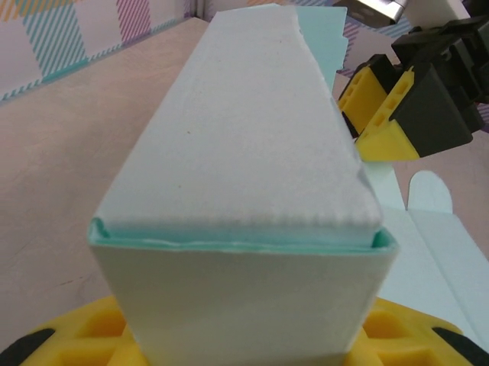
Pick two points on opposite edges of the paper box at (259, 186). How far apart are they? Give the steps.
True size ≈ 3.9 cm
Endpoints: (111, 186), (370, 186)
Size in pixels = 370 - 111 = 259 px
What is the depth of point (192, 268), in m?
0.04
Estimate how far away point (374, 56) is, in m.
0.26
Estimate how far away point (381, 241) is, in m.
0.04
